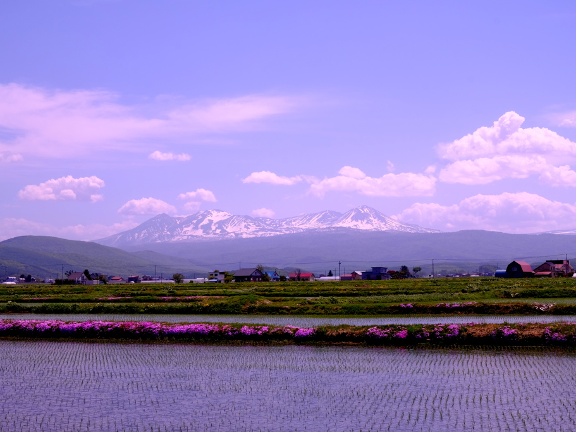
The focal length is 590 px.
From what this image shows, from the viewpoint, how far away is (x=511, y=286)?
64.6 meters

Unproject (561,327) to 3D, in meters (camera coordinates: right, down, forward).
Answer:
(12.42, 5.06, 26.74)

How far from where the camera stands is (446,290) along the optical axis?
64.0 m

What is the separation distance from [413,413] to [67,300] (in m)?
54.6

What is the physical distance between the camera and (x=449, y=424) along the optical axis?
14878 mm

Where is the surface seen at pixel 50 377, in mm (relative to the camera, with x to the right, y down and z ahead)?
(-9006, 6135, 22079)

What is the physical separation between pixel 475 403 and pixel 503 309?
83.0 feet

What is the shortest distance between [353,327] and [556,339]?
9.48 metres

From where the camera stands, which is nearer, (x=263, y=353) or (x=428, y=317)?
(x=263, y=353)

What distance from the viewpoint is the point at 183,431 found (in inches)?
578

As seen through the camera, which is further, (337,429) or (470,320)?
(470,320)

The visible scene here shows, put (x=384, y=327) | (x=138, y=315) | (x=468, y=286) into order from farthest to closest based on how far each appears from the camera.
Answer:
(x=468, y=286), (x=138, y=315), (x=384, y=327)

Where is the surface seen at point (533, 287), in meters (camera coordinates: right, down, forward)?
(25.81, 7.53, 61.86)

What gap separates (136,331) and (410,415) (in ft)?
69.0

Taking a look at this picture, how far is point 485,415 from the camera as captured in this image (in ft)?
51.4

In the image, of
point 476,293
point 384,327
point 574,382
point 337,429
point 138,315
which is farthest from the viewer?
point 476,293

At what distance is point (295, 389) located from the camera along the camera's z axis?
19268 mm

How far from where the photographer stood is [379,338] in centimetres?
2855

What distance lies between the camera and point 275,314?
44679mm

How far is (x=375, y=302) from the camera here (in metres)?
49.6

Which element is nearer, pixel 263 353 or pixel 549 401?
pixel 549 401

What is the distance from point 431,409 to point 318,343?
13.4 m

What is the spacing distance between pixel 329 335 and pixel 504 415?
14.6 m
